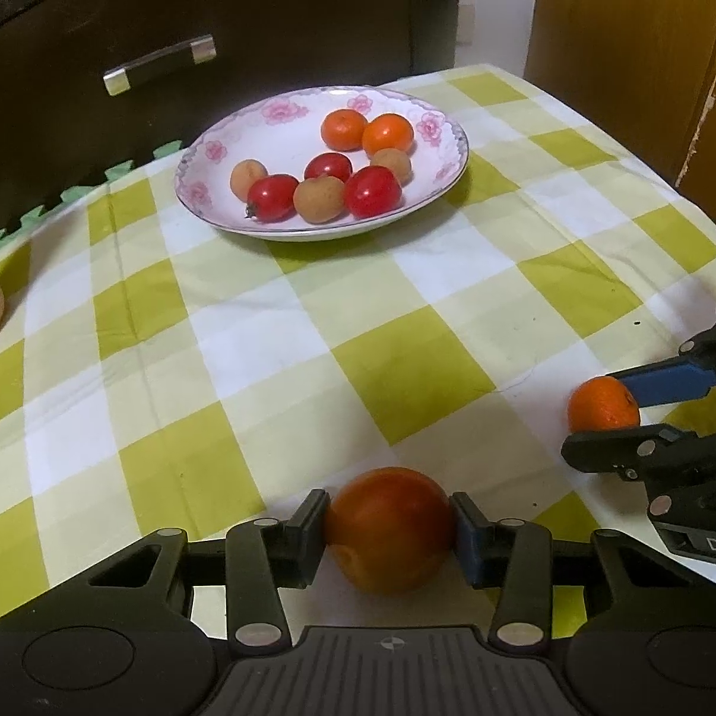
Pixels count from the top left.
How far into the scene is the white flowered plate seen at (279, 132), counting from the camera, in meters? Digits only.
0.283
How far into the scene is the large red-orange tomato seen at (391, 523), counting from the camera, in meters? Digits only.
0.125
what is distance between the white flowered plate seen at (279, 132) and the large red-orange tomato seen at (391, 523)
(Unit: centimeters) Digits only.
29.8
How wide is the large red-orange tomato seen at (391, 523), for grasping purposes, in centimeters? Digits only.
3.9
